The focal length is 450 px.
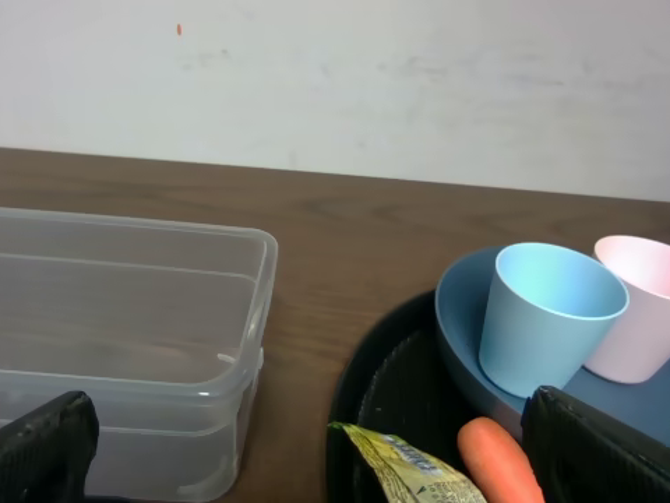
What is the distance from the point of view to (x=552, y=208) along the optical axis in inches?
22.64

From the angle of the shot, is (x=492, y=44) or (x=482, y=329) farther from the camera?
(x=492, y=44)

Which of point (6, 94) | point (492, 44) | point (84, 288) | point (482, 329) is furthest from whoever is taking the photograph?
point (6, 94)

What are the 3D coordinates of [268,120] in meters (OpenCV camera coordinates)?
(-0.085, -0.166, 0.575)

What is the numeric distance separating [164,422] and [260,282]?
0.08m

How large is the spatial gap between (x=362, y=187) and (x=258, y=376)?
1.090 ft

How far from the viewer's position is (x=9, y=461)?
0.216ft

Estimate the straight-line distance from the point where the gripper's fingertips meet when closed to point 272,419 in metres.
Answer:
0.20

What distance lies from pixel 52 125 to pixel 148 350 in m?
0.44

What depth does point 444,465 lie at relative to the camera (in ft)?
0.78

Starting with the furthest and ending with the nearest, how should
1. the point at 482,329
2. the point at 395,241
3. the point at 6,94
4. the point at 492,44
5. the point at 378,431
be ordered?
1. the point at 6,94
2. the point at 492,44
3. the point at 395,241
4. the point at 482,329
5. the point at 378,431

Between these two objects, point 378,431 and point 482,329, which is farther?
point 482,329

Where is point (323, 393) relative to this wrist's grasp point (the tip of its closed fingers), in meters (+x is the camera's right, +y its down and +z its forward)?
(-0.003, 0.061, 0.210)

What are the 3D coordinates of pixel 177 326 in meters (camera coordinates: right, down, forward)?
(-0.113, 0.053, 0.319)

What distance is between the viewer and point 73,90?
0.56 meters

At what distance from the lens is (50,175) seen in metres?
0.55

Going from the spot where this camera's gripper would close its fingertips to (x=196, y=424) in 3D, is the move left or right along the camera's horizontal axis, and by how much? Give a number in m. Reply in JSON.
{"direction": "left", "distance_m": 0.054}

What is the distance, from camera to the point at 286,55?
534mm

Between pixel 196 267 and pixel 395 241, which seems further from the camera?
pixel 395 241

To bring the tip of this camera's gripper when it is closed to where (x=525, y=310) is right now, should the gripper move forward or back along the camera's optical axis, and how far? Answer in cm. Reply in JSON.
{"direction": "forward", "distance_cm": 16.9}

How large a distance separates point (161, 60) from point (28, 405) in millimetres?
476

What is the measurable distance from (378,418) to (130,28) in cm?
51.8

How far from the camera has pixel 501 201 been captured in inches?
22.84

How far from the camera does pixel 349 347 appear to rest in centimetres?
34.3

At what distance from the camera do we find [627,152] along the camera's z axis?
582 millimetres

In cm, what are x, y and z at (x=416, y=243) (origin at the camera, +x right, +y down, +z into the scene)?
(8.4, -0.8, 47.8)

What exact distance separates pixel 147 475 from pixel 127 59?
19.82 inches
